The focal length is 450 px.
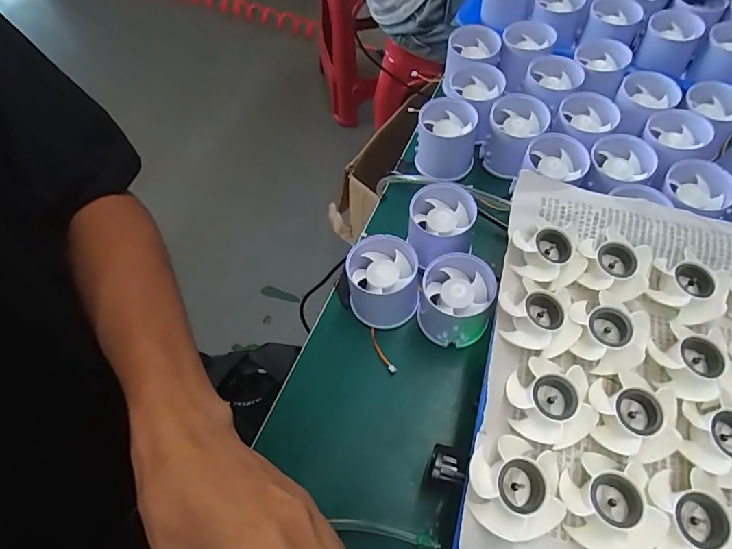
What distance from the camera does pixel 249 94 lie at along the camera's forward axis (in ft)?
6.728

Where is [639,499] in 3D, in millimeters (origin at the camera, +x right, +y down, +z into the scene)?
(122, 100, 186)

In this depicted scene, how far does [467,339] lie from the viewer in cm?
33.4

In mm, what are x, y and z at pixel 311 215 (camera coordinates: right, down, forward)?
(-252, -277, 2187)

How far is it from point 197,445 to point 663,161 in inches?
15.50

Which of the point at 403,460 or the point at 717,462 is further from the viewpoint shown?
the point at 403,460

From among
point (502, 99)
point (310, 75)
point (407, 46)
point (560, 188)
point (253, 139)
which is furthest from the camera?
point (253, 139)

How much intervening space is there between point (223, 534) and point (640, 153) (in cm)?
40.2

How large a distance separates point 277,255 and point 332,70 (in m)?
1.035

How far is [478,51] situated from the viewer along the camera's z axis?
0.462 m

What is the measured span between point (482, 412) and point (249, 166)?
6.972 ft

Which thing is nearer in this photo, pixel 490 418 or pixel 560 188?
pixel 490 418

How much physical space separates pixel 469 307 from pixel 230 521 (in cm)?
19.5

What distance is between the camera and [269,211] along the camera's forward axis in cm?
224.1

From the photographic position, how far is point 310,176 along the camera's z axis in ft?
6.887

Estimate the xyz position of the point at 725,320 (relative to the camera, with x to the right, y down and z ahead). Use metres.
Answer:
(0.207, 0.026, 0.242)

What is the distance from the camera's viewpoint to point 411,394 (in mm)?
326

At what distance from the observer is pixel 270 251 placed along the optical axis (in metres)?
2.307

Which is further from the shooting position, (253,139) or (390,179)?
(253,139)

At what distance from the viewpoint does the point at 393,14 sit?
2.995 feet

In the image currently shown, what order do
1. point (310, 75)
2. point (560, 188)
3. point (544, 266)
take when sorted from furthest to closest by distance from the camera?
point (310, 75) → point (560, 188) → point (544, 266)

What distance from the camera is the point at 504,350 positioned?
0.782 feet

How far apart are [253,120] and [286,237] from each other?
54.2cm
